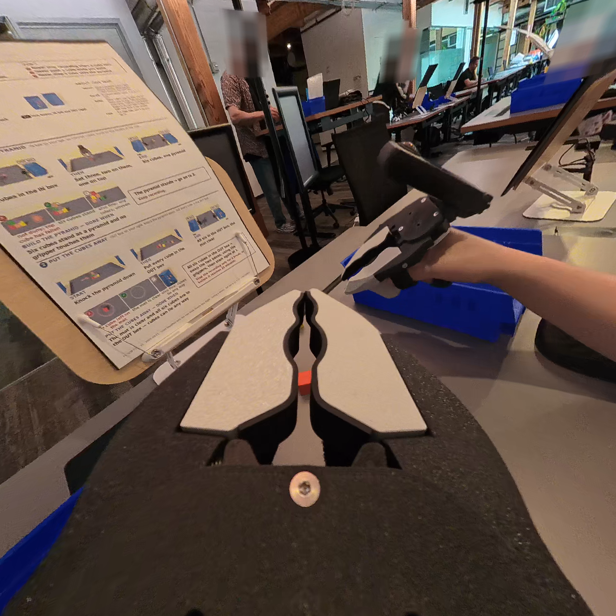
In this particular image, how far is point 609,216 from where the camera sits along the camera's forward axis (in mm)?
670

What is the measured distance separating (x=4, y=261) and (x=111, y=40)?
4.30 meters

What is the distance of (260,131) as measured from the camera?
2.48m

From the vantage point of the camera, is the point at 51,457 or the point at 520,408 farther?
the point at 51,457

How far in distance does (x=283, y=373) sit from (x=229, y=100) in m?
3.05

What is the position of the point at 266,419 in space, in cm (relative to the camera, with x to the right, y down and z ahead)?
(-1.1, 2.9, 6.6)

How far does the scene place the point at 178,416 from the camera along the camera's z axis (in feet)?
0.22

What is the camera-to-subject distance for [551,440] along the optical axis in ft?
0.94

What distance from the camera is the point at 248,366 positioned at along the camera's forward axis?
8.1 centimetres

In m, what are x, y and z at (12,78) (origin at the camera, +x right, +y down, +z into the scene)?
(-0.369, -0.287, 0.323)

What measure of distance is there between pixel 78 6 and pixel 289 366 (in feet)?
14.85

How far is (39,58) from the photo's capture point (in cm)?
34.7

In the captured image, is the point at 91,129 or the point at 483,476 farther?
the point at 91,129

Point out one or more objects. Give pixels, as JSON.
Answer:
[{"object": "orange cube", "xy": [304, 382]}]

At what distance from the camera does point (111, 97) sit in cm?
37.6

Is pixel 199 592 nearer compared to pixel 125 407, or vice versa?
pixel 199 592

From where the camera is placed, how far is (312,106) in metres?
2.06

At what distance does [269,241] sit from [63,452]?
2919 millimetres
